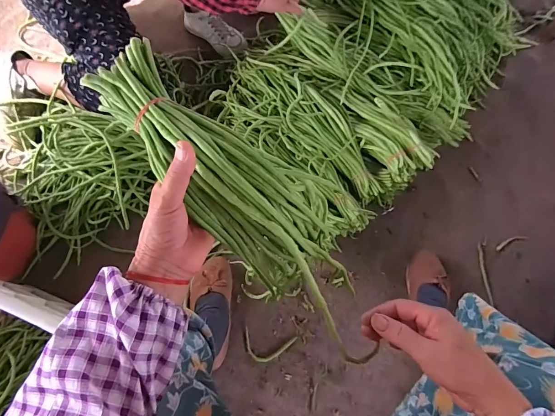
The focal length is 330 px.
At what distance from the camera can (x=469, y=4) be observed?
0.932 m

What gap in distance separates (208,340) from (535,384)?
353 millimetres

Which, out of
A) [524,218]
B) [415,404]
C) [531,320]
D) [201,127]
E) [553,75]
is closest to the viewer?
[201,127]

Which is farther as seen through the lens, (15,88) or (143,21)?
(143,21)

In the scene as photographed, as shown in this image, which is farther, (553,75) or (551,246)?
(553,75)

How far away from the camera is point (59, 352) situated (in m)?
0.242

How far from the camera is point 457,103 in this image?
0.825 m

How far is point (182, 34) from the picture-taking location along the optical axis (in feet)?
3.543

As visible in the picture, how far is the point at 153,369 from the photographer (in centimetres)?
26.4

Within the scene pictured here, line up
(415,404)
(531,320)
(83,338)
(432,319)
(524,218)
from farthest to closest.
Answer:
(524,218) > (531,320) > (415,404) > (432,319) > (83,338)

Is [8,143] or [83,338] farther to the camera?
[8,143]

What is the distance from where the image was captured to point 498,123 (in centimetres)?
108.5

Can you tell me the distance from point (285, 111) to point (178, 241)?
549 mm

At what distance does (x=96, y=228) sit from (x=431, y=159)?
792mm

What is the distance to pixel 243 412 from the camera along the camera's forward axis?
2.134ft

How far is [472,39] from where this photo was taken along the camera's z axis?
35.10 inches

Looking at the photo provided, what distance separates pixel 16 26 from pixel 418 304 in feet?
4.294

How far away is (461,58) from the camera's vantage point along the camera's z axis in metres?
0.835

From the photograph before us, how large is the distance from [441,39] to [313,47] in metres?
0.300

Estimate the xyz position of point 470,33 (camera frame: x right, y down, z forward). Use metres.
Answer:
(0.492, -0.450, 0.888)

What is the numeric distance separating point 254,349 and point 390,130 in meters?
0.575

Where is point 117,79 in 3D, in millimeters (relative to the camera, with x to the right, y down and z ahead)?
(-155, -124, 304)

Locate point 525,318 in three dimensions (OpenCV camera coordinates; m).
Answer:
(0.561, 0.253, 0.797)
